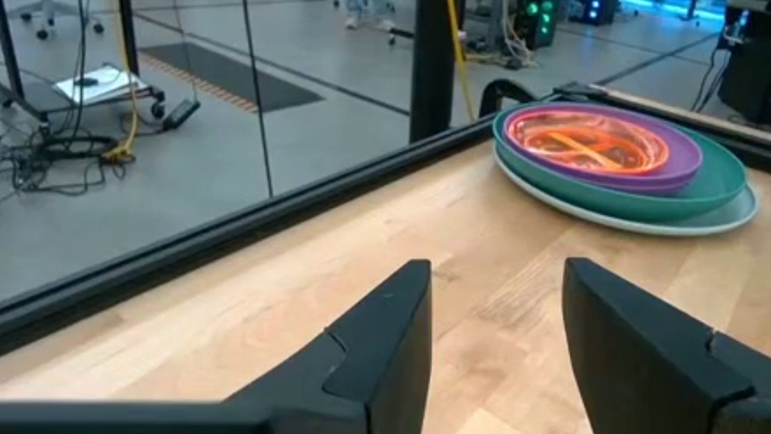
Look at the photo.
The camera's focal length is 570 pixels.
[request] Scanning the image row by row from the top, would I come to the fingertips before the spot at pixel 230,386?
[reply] Yes.
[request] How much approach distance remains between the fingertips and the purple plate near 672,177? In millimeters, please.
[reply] About 377 mm.
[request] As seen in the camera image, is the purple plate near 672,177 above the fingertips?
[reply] Yes.
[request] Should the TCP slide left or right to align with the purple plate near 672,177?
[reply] Right.
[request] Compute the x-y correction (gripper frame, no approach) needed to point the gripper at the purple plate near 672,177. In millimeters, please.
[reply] 192 mm to the right, 102 mm down.
